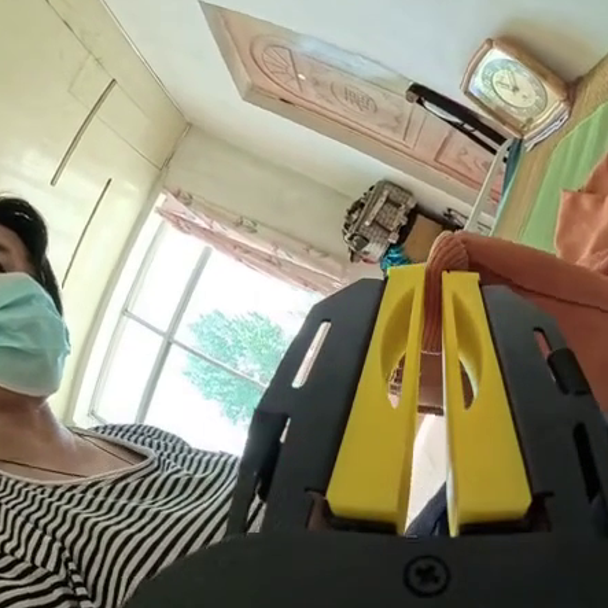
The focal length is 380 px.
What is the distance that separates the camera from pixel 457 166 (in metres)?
2.157

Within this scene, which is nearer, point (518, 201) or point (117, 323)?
point (518, 201)

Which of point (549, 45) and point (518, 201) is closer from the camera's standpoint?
point (549, 45)

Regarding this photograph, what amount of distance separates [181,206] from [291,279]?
50.52 inches

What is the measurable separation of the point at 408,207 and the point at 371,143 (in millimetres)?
552

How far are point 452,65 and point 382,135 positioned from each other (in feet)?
3.446

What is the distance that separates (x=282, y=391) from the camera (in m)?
0.083

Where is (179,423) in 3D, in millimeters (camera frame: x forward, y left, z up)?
(3977, 1358, -1229)

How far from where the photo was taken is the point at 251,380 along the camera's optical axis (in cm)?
381.5

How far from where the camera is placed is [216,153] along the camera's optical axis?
3.620m

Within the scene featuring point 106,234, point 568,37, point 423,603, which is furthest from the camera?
point 106,234

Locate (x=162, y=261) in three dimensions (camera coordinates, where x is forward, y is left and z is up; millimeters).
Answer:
(3970, 1486, 413)

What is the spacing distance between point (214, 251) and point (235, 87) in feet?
5.692

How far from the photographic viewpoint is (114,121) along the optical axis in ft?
9.118

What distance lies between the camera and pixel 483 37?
1.006 metres

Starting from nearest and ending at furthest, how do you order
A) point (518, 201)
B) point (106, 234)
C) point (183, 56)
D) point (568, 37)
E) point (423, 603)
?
point (423, 603) < point (568, 37) < point (518, 201) < point (183, 56) < point (106, 234)

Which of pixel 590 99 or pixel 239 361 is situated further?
pixel 239 361

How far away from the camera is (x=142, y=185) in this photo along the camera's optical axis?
3566 mm

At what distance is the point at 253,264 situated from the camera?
138.69 inches

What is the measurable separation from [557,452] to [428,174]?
261.4 cm

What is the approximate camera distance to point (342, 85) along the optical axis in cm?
192.6

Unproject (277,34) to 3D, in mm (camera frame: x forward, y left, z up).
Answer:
(1711, 221, 1347)

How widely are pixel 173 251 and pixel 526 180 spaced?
11.544ft
